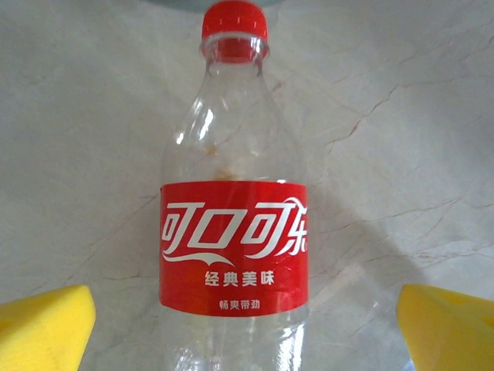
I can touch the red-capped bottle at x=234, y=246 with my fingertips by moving 0.1 inches to the left, 0.4 inches up and 0.5 inches forward.
